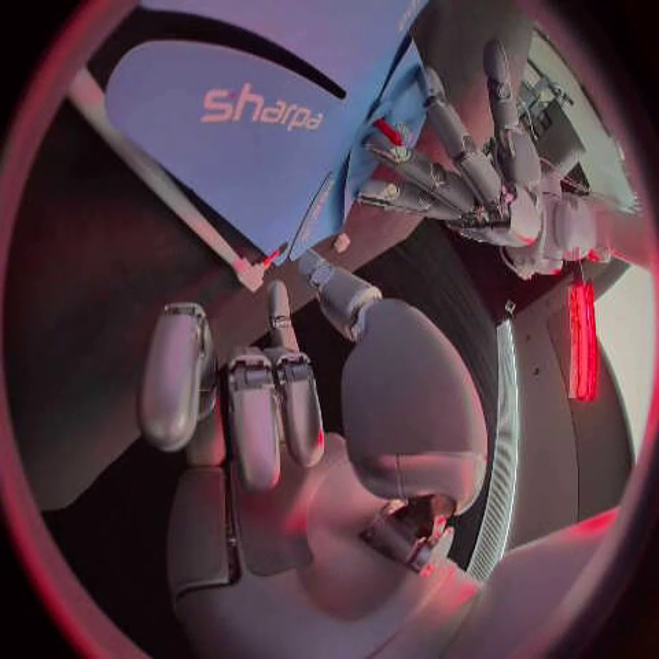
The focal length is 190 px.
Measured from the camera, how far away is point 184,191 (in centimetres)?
6.6

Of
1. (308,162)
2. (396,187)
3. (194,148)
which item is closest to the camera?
(194,148)

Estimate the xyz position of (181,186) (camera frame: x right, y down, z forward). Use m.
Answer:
(-0.070, -0.056, 0.064)

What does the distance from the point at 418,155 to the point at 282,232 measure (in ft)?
0.43

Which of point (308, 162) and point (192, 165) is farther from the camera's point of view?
point (308, 162)

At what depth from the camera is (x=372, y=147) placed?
125 millimetres

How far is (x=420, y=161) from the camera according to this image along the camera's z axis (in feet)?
0.40

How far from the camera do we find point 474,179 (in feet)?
0.32

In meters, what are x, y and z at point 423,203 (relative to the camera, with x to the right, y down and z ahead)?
(0.099, -0.101, 0.155)

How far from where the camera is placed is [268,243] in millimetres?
151

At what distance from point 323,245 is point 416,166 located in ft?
0.52

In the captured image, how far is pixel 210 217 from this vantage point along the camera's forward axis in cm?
9.3

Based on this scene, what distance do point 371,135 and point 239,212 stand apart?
0.12 metres

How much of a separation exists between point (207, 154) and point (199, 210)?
3.0 centimetres

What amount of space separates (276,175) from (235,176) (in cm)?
3.0

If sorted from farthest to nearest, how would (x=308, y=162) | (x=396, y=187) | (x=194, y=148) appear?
1. (x=396, y=187)
2. (x=308, y=162)
3. (x=194, y=148)

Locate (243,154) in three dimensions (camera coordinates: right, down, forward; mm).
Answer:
(-43, -74, 75)

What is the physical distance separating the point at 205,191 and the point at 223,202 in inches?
0.56

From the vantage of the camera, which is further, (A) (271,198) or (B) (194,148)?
(A) (271,198)

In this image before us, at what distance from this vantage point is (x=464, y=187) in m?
0.12

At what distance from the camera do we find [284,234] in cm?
15.8

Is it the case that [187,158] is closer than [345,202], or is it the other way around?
[187,158]

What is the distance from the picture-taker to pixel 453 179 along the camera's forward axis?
0.388ft
